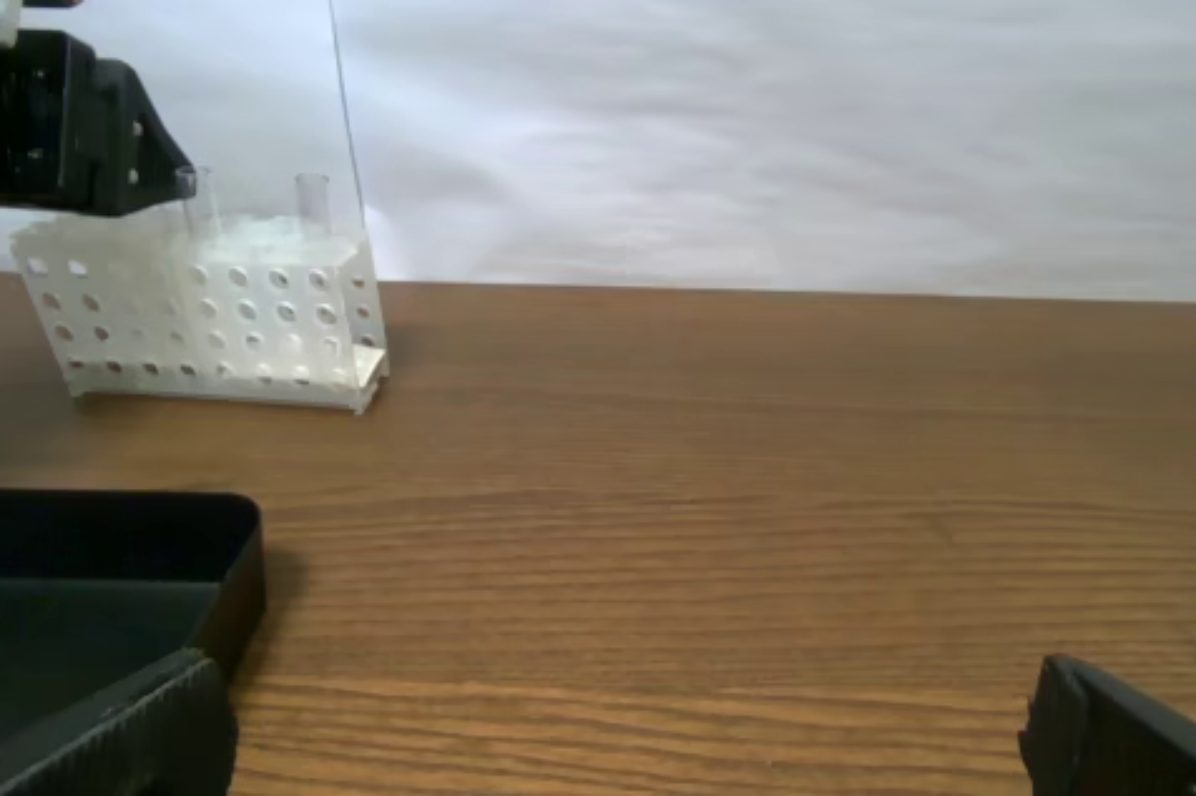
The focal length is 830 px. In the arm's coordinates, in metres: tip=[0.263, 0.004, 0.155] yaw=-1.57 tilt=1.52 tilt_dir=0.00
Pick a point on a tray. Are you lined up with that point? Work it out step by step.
Tray: pixel (207, 558)
Going straight down, the gripper lands: below the image
Offset right in the image ≈ -0.175 m
Offset up in the image ≈ 0.196 m
Image right, in the arm's axes = (cos(yaw), sin(yaw)) = (cos(-1.57), sin(-1.57)) = (0.001, -1.000)
Image up, in the arm's axes = (-sin(yaw), cos(yaw)) = (1.000, 0.001)
Move = offset right · image right + offset up · image up = -0.175 · (0.001, -1.000) + 0.196 · (1.000, 0.001) = (0.196, 0.175) m
Goal = tip + move = (0.263, 0.004) + (0.196, 0.175) = (0.459, 0.179) m
Length of the move = √(0.196² + 0.175²) = 0.263 m
Lined up (within 0.02 m)? 0.263 ≥ 0.02, so no
